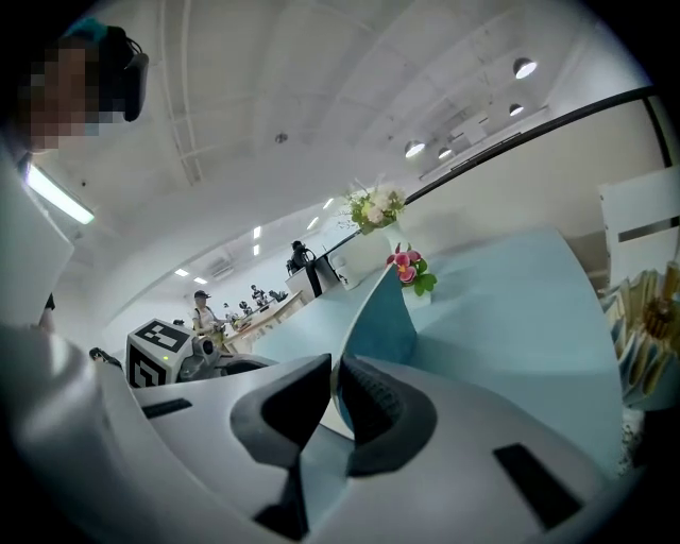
Which is further into the scene, the spot at pixel (261, 168) or the spot at pixel (407, 163)? Reply in plain English.
The spot at pixel (407, 163), it's more distant.
The spot at pixel (232, 148) and the spot at pixel (405, 240): which one is nearer to the camera? Reply in plain English.
The spot at pixel (405, 240) sits closer.
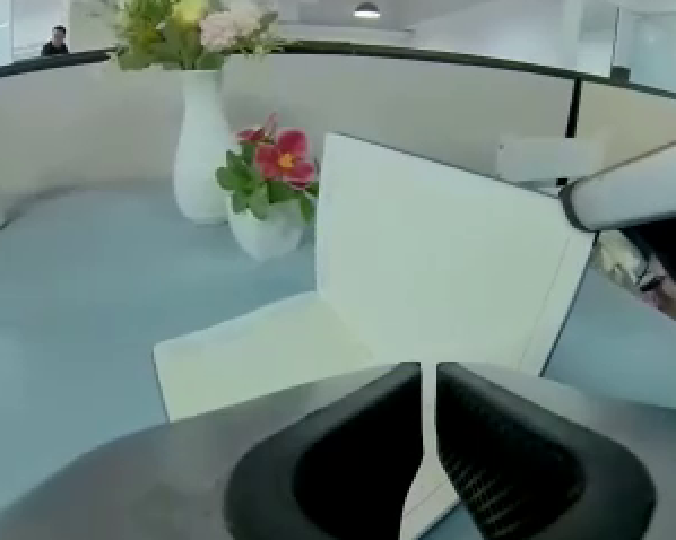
Which is further into the scene, the spot at pixel (292, 59) or the spot at pixel (367, 344)? Reply in plain English.
The spot at pixel (292, 59), it's more distant.
The spot at pixel (243, 321) and the spot at pixel (134, 147): which one is nearer to the camera? Reply in plain English.
The spot at pixel (243, 321) sits closer.
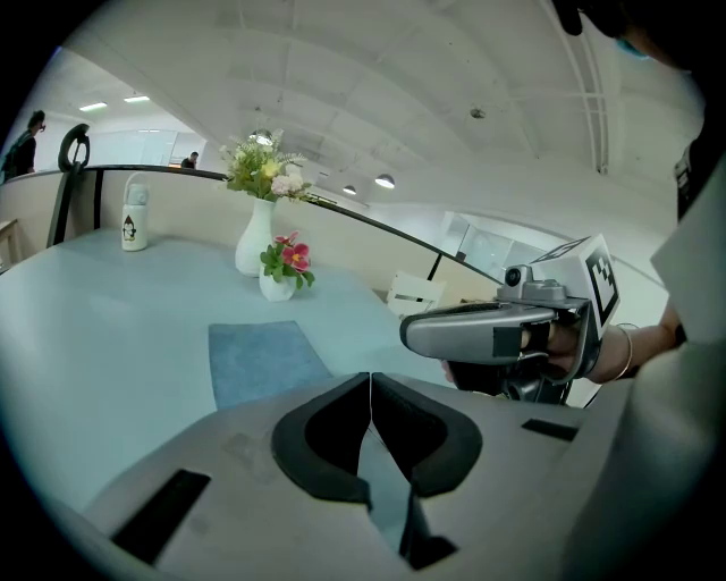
Which is further into the scene, the spot at pixel (431, 217) or the spot at pixel (500, 361)? Reply in plain English.
The spot at pixel (431, 217), it's more distant.
The spot at pixel (500, 266) and the spot at pixel (273, 353): which one is nearer to the camera? Reply in plain English.
The spot at pixel (273, 353) sits closer.
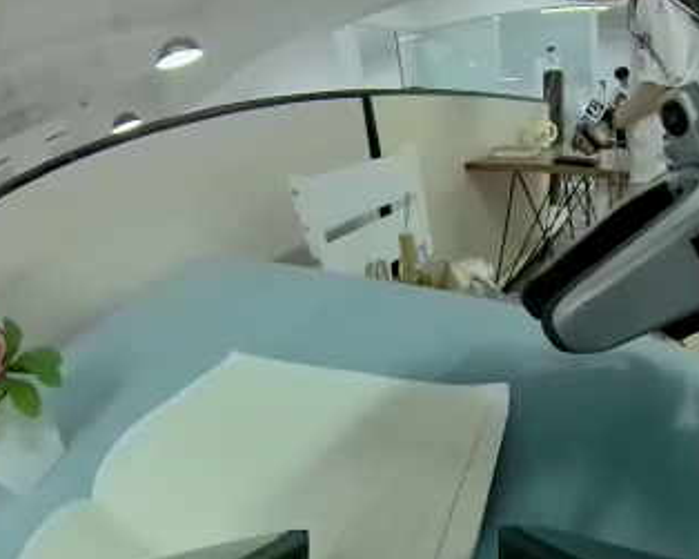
Which is further into the scene, the spot at pixel (484, 359) or the spot at pixel (484, 515)? Reply in plain English.
The spot at pixel (484, 359), it's more distant.
The spot at pixel (119, 370) and the spot at pixel (132, 553): which one is nearer to the camera? Reply in plain English.
The spot at pixel (132, 553) sits closer.
